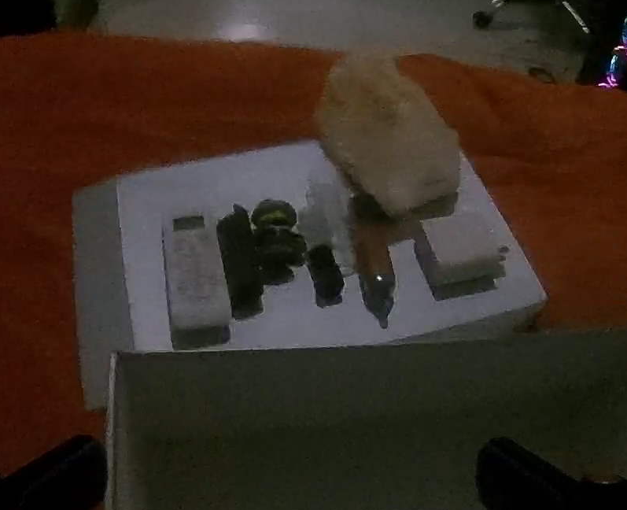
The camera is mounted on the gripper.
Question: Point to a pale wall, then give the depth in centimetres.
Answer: This photo doesn't show any pale wall.

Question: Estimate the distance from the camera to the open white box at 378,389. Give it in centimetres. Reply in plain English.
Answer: It's roughly 36.9 cm from the lens.

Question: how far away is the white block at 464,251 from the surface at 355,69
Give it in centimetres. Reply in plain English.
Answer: Close to 20.4 cm.

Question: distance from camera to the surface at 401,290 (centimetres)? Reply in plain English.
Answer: Somewhere near 49.5 cm.

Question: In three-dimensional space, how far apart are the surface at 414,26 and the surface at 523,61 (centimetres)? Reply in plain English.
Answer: 35.7 cm or so.

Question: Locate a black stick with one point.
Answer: 240,255

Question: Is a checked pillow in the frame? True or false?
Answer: false

